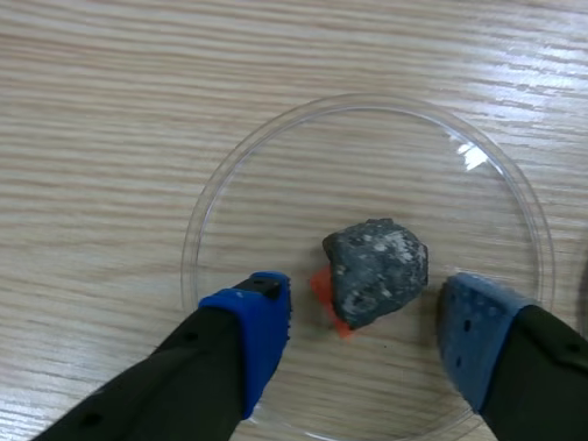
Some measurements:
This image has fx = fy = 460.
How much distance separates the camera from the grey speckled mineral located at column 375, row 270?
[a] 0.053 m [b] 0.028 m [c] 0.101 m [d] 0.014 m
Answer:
c
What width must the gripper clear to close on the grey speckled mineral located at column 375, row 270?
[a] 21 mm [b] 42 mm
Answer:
a
